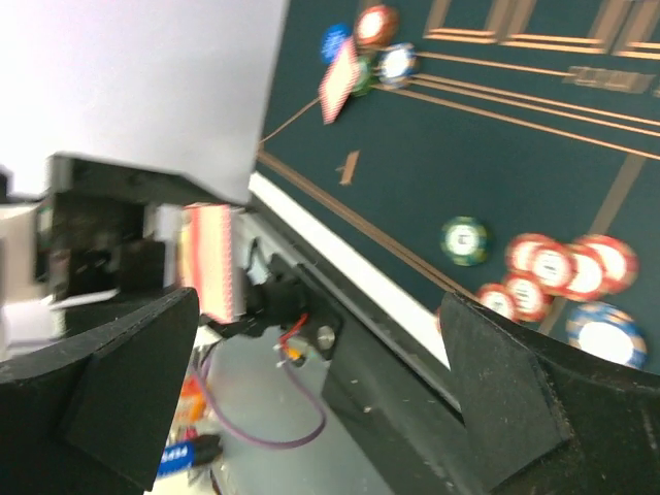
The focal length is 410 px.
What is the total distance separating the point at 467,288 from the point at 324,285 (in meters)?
0.23

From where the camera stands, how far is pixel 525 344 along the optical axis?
9.1 centimetres

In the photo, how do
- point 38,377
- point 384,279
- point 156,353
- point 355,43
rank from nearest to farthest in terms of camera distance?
point 38,377, point 156,353, point 384,279, point 355,43

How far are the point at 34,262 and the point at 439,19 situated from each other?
398 millimetres

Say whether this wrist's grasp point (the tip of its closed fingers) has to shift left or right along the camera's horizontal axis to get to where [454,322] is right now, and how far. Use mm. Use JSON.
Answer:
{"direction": "right", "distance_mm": 45}

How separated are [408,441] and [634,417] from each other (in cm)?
41.2

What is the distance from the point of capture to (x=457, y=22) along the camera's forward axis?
374 millimetres

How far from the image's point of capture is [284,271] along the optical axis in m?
0.63

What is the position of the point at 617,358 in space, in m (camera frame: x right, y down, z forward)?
(0.188, 0.073, 0.260)

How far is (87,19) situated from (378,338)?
58.2cm

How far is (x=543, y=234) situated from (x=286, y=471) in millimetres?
542

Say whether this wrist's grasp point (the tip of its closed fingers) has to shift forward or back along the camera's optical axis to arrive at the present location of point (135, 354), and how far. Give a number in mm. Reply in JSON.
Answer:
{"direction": "back", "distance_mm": 51}

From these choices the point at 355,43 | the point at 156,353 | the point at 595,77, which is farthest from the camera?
the point at 355,43

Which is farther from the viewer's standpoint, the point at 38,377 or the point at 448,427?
the point at 448,427

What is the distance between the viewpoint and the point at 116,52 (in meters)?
0.59

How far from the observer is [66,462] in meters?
0.07

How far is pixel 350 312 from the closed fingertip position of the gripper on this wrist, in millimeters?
370

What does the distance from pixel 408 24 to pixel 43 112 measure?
1.692 feet

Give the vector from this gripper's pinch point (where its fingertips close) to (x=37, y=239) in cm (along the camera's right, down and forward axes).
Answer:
(-18.0, -2.3, 10.4)

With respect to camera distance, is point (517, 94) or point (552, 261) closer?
point (552, 261)

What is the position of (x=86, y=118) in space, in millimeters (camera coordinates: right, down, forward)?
(-363, -192, 604)

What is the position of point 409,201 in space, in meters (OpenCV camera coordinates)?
(0.086, -0.046, 0.424)

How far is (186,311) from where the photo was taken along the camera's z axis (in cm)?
13.4

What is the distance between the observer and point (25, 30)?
528mm

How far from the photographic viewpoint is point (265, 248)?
694 mm

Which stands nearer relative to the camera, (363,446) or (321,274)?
(363,446)

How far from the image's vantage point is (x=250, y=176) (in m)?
0.79
